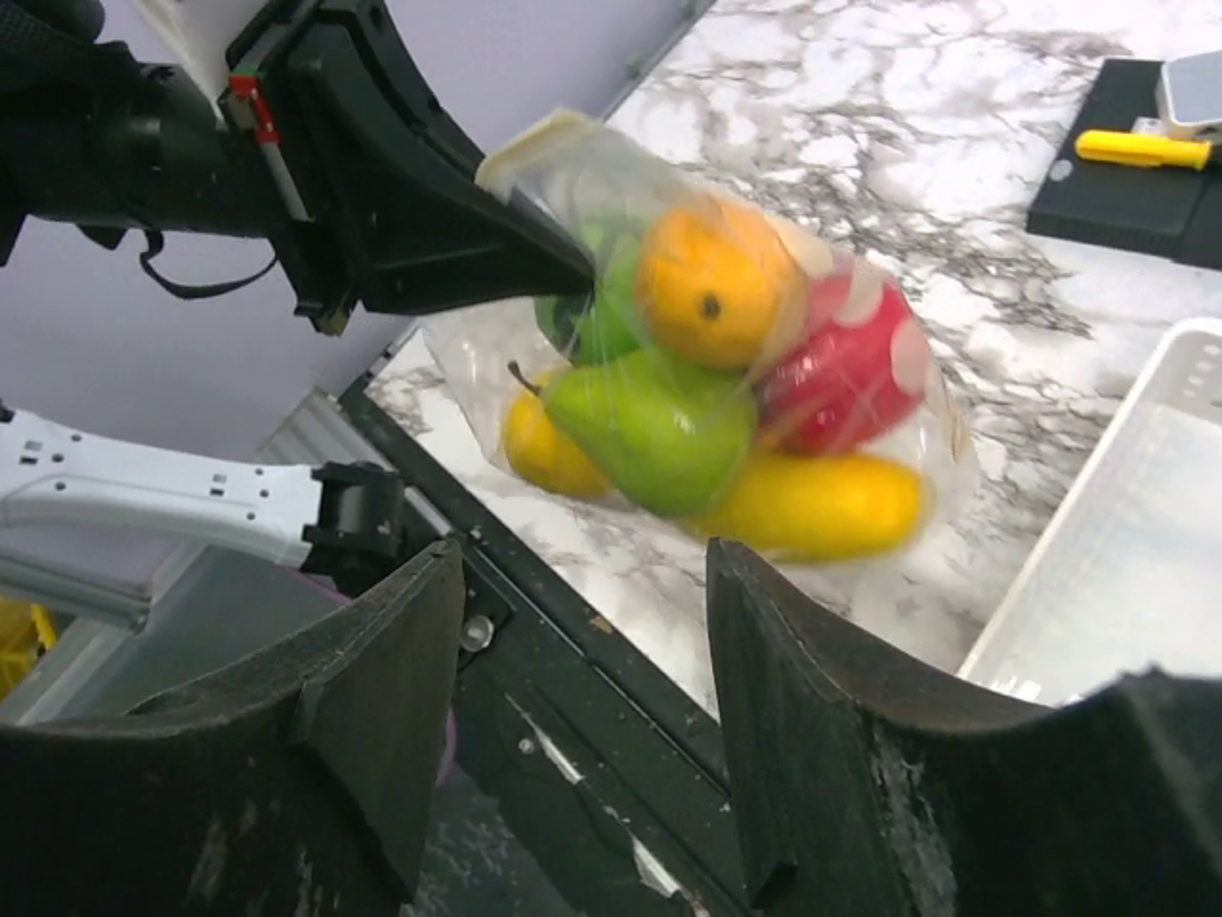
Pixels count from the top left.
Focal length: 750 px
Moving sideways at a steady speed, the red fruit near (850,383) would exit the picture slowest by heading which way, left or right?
left
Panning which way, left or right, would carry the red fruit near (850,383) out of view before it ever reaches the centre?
left
